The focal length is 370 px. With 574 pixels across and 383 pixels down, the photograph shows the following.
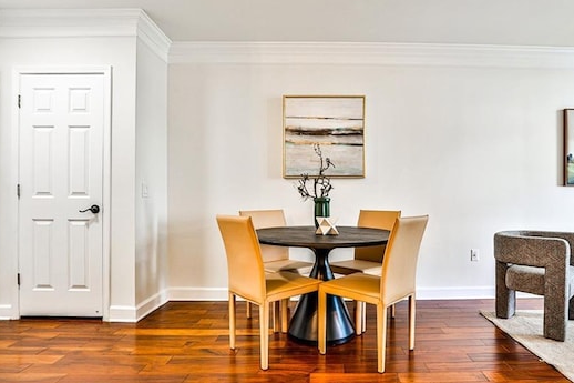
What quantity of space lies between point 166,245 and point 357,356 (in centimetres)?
219

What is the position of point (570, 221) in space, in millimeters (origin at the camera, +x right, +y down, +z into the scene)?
(2836, 300, 3592)

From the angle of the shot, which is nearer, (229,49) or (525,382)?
(525,382)

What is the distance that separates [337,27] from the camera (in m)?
3.25

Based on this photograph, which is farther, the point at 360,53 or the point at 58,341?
the point at 360,53

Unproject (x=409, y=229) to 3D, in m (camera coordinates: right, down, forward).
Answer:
(0.73, 0.22, 2.17)

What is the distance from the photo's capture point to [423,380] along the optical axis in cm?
199

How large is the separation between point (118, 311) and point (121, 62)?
199cm

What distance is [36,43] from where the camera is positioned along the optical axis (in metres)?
3.16

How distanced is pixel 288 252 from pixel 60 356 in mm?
1794

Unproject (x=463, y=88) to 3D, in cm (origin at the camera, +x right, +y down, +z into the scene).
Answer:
(175, -102, 363)

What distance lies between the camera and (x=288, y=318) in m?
2.92

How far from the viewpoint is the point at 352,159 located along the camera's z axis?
11.9 ft

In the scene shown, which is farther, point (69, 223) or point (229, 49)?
point (229, 49)

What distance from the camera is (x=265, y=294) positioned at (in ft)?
7.25

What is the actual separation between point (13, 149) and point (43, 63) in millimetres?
726

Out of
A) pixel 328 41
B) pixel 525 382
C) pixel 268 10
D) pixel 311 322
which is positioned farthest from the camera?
pixel 328 41

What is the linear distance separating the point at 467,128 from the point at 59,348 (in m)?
3.84

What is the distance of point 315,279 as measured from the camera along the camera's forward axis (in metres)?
2.55

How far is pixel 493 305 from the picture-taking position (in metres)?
3.31

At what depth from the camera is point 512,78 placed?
3620 millimetres

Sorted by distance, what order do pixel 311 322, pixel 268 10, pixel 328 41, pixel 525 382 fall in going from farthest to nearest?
pixel 328 41, pixel 268 10, pixel 311 322, pixel 525 382

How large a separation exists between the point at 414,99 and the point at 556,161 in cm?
155
